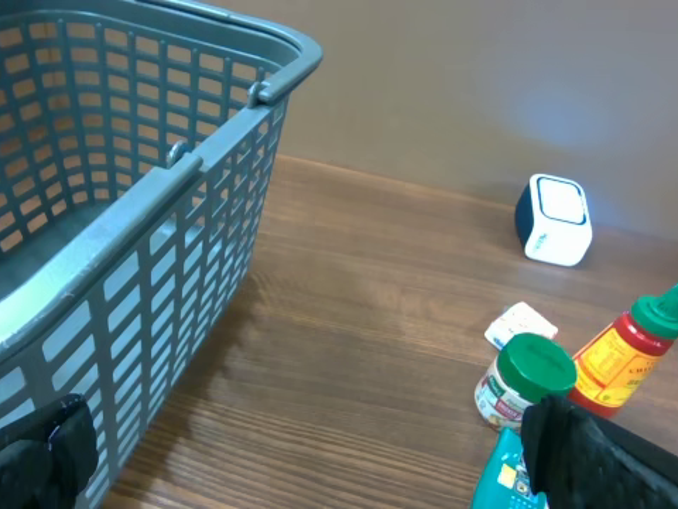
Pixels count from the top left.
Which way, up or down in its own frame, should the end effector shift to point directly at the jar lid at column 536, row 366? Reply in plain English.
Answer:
To aim directly at the jar lid at column 536, row 366, the end effector must shift, in its own frame, down.
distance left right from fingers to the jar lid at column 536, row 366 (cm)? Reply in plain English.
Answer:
The side offset from the fingertips to the jar lid at column 536, row 366 works out to 20.1 cm to the right.
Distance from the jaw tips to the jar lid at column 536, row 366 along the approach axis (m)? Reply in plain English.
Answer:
Only counting the approach direction, the jar lid at column 536, row 366 is forward of the fingertip plane by 0.260 m.
